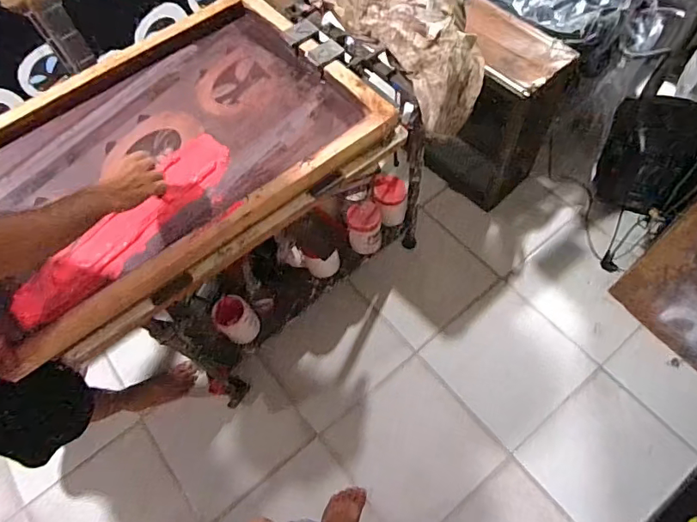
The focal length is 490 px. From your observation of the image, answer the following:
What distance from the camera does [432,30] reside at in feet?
3.594

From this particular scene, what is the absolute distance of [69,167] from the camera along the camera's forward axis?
1.054m

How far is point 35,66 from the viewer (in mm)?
1810

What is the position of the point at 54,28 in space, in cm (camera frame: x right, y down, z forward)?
(-105.5, -83.5, 174.4)

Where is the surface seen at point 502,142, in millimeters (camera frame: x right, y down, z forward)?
(487, -374, 1536)

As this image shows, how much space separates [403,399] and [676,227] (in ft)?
2.991

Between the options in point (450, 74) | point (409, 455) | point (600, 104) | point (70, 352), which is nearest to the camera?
point (70, 352)

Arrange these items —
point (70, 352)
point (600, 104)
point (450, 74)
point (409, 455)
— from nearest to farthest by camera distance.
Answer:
point (70, 352)
point (450, 74)
point (409, 455)
point (600, 104)

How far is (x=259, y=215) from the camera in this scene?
95.1 cm

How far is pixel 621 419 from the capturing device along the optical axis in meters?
1.442

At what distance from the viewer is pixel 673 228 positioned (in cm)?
132.4

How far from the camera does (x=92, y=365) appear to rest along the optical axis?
1652 mm

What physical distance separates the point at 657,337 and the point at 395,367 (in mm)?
823

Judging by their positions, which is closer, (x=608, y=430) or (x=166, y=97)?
(x=166, y=97)

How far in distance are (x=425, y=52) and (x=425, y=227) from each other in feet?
2.582

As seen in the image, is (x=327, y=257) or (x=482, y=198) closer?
(x=327, y=257)

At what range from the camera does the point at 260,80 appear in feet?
3.697

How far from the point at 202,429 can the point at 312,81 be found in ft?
3.674

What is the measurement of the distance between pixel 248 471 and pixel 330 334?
1.612 feet

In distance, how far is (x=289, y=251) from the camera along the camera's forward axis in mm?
1506

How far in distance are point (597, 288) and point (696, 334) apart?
298 millimetres

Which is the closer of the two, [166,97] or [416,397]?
[166,97]

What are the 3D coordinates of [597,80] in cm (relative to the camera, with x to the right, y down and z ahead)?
(84.5, -61.3, 164.4)
